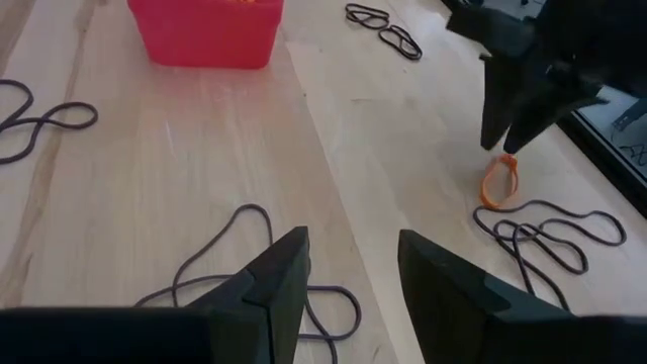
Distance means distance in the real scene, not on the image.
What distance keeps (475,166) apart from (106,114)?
0.315m

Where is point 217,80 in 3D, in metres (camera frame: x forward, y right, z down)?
(0.300, -0.100, -0.095)

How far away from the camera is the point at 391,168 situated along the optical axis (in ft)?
0.921

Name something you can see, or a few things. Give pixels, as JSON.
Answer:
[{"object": "thin dark rubber band", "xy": [243, 253]}]

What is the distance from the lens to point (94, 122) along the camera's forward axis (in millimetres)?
239

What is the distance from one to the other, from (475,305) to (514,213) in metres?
0.254

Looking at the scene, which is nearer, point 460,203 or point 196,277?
point 196,277

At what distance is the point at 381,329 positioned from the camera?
19.6 centimetres

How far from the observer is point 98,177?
0.704 ft

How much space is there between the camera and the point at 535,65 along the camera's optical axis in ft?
0.761

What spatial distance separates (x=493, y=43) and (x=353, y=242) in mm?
161

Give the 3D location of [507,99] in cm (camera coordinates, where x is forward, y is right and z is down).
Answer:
(25.9, 14.4, -6.7)

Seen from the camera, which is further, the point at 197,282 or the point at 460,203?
the point at 460,203

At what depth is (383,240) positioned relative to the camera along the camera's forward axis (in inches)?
9.25

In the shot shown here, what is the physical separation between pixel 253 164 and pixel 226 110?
6.3cm

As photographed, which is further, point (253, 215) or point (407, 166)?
point (407, 166)

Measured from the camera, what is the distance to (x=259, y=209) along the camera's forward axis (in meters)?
0.226

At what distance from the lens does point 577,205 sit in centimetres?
30.5
